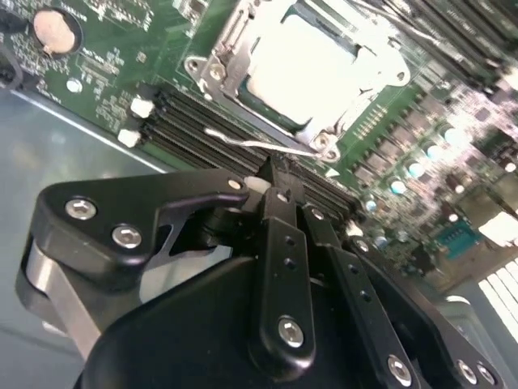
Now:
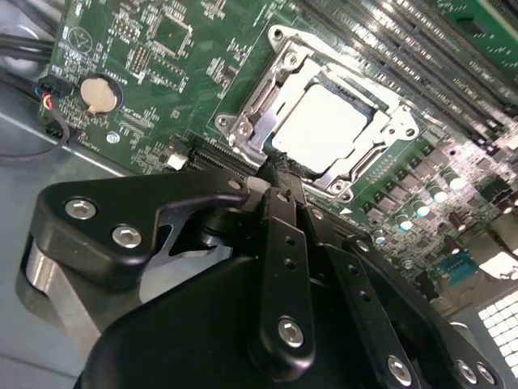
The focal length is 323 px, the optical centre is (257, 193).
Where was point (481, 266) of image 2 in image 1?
[481, 232]
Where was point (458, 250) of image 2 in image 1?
[456, 217]
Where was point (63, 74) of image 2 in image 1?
[15, 9]
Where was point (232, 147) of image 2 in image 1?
[204, 95]
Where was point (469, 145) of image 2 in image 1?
[467, 91]
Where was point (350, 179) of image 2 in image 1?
[335, 133]
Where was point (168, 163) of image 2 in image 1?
[132, 108]
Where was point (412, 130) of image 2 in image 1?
[402, 74]
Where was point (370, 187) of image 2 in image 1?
[358, 144]
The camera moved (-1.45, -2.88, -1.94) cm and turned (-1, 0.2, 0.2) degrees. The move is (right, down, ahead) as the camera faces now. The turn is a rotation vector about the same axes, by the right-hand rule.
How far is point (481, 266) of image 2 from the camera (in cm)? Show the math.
Same point in image 1: (481, 232)
Lens distortion: small
With the camera's turn undone = (481, 232) rotated by (1, -0.2, -0.2) degrees = (479, 225)
Disparity in y = 225 - 266 = -41 px
Pixels from centre = 225 - 193 = 32 px
Depth = (focal length * move down - pixels from centre * move ahead) / disparity = (323 * (-2.88) - 32 * (-1.94)) / (-41) = (-930.24 - (-62.08)) / (-41) = -868.16 / (-41) = 21.2 cm
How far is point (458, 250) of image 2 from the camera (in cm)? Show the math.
Same point in image 1: (456, 217)
Lens distortion: small
With the camera's turn undone = (456, 217) rotated by (1, -0.2, -0.2) degrees = (454, 211)
Disparity in y = 211 - 250 = -39 px
Pixels from centre = 211 - 193 = 18 px
Depth = (focal length * move down - pixels from centre * move ahead) / disparity = (323 * (-2.88) - 18 * (-1.94)) / (-39) = (-930.24 - (-34.92)) / (-39) = -895.32 / (-39) = 23.0 cm
